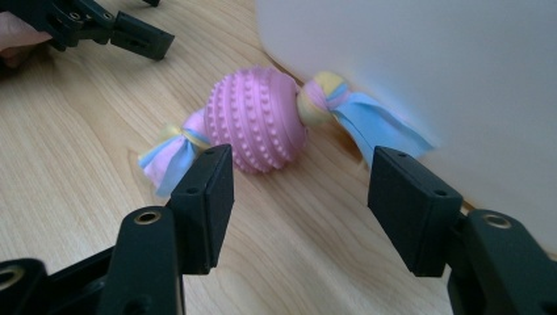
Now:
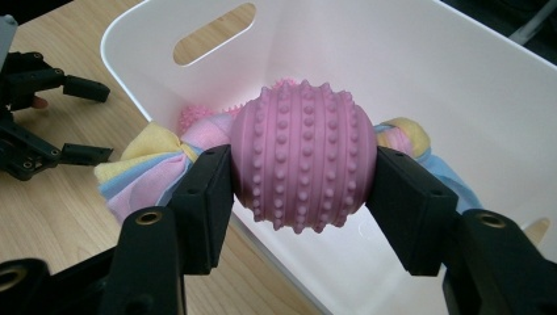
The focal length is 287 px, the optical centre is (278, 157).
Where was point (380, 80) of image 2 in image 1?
out of view
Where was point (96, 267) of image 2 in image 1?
on the gripper
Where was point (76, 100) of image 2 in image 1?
[121, 5]
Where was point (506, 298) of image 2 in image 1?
on the gripper
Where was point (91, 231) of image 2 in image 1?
[145, 132]
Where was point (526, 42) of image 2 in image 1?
out of view
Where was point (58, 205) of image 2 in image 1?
[101, 105]
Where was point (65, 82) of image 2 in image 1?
out of view
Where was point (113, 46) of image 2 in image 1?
out of view
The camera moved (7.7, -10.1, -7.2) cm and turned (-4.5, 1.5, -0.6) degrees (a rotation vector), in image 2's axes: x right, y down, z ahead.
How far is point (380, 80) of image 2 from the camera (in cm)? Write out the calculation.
Match in image 1: out of view, so can't triangulate
Estimated depth ≈ 25.1 cm
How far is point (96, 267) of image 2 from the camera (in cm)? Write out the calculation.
Match in image 1: it moves with the camera, so can't triangulate
Estimated depth ≈ 6.5 cm
